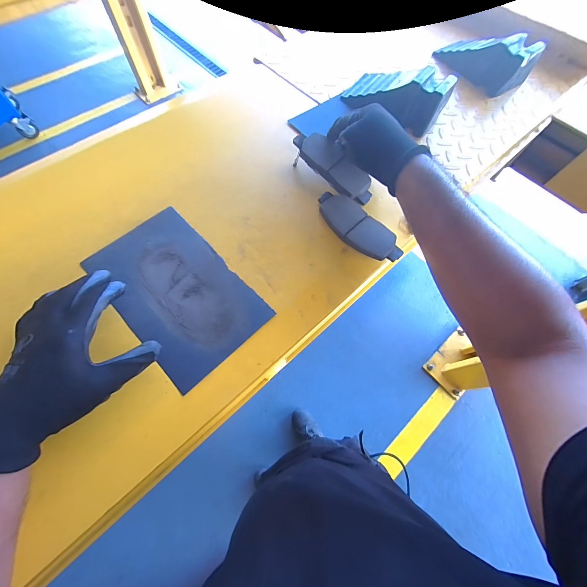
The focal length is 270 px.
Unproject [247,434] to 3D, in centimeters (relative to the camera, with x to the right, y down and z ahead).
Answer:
(-21.2, 64.3, 125.1)

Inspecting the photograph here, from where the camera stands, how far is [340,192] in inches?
16.26

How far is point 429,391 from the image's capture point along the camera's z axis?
140.1 cm

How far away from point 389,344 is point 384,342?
0.026 metres

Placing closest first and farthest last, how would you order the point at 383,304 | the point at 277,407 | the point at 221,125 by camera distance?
the point at 221,125 → the point at 277,407 → the point at 383,304

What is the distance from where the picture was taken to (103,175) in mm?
423

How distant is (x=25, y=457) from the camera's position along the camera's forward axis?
0.233 metres

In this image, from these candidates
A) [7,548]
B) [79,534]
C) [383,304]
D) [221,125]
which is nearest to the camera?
[7,548]

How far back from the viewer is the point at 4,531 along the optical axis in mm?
218

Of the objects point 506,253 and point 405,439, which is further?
point 405,439

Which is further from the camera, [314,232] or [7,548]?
[314,232]

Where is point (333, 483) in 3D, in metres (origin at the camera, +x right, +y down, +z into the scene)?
(0.055, 0.257, 0.371)

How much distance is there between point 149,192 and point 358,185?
1.047 feet

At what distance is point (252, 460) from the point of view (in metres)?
1.247

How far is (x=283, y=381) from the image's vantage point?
1.338 metres

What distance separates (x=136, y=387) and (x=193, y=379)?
5.8 cm

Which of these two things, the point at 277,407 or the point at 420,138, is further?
the point at 277,407

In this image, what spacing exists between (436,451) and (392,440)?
224 millimetres

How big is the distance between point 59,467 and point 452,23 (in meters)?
1.110

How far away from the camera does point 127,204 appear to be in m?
0.406

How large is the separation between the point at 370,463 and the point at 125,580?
4.109 ft

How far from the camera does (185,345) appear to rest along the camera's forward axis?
1.054 feet

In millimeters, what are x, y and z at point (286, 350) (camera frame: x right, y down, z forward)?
(-8, 70, 338)
